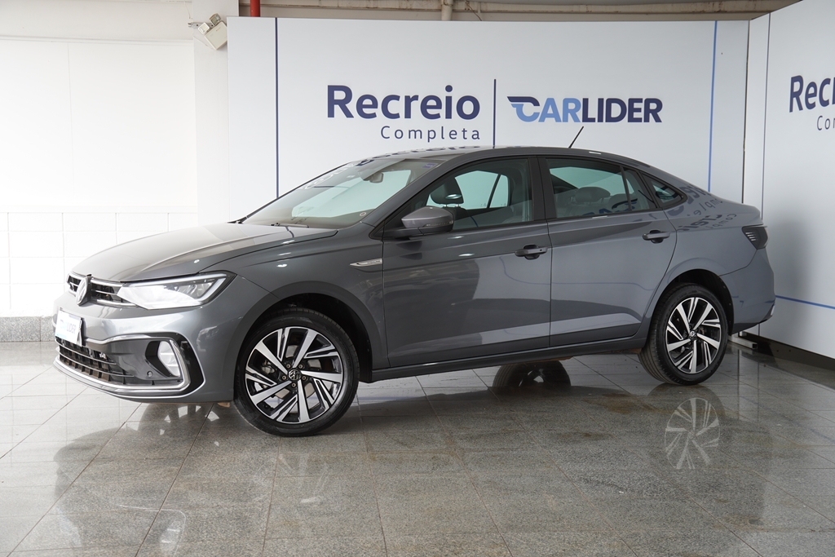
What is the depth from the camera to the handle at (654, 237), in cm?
608.0
